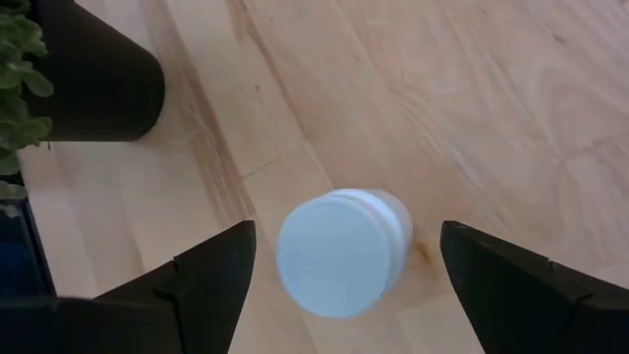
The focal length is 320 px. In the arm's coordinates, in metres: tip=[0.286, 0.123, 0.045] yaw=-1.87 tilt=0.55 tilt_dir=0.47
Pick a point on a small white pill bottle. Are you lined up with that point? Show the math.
Small white pill bottle: at (339, 251)
Spot straight below the gripper: (347, 231)
Gap right in the image ≈ 0.001 m
Gap up in the image ≈ -0.005 m
Image right, in the arm's axes = (cos(yaw), sin(yaw)) = (cos(-1.87), sin(-1.87)) = (-0.295, -0.956)
Image up, in the arm's axes = (-sin(yaw), cos(yaw)) = (0.956, -0.295)
Move = gap right × image right + gap up × image up = 0.001 × (-0.295, -0.956) + (-0.005) × (0.956, -0.295) = (-0.005, 0.001) m
Target = tip + move = (0.286, 0.123) + (-0.005, 0.001) = (0.281, 0.124) m
Distance to move = √((-0.005)² + 0.001²) = 0.005 m
Lined up (within 0.02 m)? 0.005 < 0.02, so yes
